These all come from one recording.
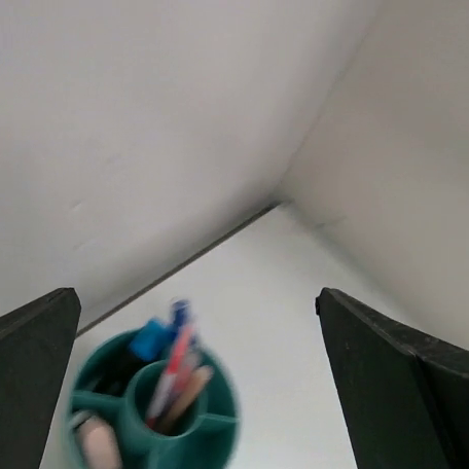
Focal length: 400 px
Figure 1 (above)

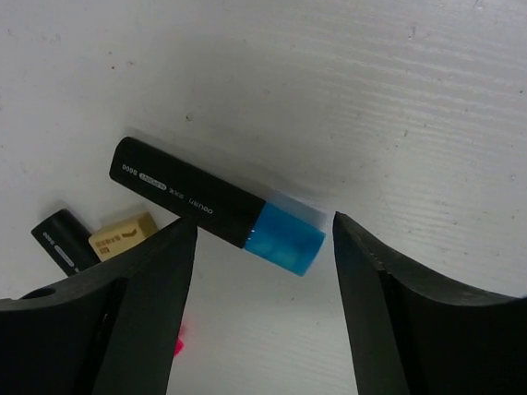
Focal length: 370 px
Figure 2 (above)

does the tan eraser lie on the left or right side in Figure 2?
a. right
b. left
b. left
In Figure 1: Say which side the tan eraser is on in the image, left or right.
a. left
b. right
a. left
